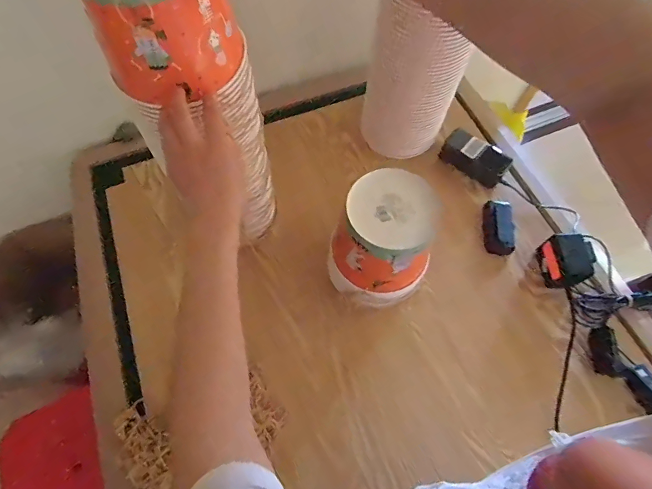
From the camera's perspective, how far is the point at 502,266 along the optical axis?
71.7 centimetres

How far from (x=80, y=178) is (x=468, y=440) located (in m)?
0.856

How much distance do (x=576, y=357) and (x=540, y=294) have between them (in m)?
0.112

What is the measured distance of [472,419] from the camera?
2.035ft

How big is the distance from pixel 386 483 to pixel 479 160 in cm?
58.5

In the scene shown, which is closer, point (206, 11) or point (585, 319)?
point (206, 11)

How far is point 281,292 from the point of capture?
0.689 m

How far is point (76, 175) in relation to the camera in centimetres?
76.9

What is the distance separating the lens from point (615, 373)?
65.6cm

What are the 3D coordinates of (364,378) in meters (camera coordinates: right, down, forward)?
(0.062, 0.219, 0.645)

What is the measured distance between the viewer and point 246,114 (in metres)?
0.480

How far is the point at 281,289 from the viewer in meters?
0.690

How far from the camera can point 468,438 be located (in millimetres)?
608

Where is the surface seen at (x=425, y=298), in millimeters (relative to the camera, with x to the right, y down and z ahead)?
(168, 93, 680)

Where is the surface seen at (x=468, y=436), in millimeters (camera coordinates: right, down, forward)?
(215, 292, 609)

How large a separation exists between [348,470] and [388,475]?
6.0 cm

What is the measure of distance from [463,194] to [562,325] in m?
0.275

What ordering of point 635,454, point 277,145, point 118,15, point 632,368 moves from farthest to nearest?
1. point 277,145
2. point 632,368
3. point 118,15
4. point 635,454

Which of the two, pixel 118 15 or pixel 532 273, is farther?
pixel 532 273

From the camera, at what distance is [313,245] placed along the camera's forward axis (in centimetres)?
72.8

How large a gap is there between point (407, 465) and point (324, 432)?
0.131m

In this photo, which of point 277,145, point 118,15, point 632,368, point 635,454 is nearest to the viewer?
point 635,454

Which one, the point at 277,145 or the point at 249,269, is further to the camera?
the point at 277,145
